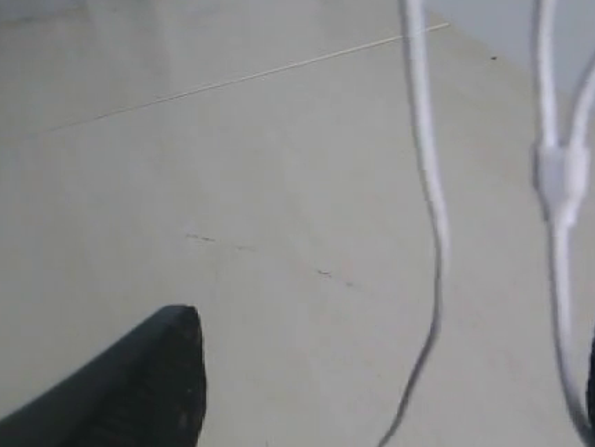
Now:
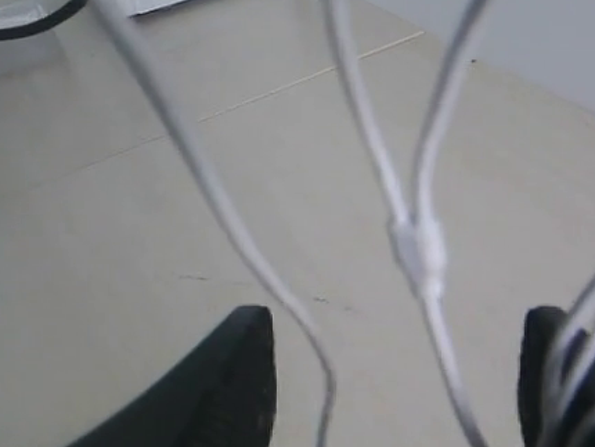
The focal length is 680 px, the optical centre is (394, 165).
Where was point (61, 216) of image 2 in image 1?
[71, 163]
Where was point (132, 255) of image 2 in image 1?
[138, 209]
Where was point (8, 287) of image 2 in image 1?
[12, 226]
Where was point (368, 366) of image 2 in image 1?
[366, 342]
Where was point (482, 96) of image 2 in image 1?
[501, 93]
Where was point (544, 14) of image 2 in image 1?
[573, 18]
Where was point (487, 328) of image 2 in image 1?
[487, 319]
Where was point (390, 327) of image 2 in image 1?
[391, 307]
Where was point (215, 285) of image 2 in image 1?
[219, 247]
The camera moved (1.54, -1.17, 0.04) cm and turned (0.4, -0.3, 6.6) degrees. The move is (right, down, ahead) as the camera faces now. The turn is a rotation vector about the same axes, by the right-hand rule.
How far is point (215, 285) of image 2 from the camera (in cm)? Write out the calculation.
Match in image 1: (219, 247)
Lens distortion: small
With the camera's turn undone = (219, 247) rotated by (-0.4, 0.3, -6.6) degrees = (233, 271)
Disparity in x = 233 − 215 = 18 px
Pixels from centre = 233 − 394 = -161 px
Depth = (focal length × move right − pixels from centre × move ahead) ÷ disparity = (680 × 1.54 − (-161) × 0.04) ÷ 18 = (1047.2 − (-6.44)) ÷ 18 = 1053.64 ÷ 18 = 58.5 cm
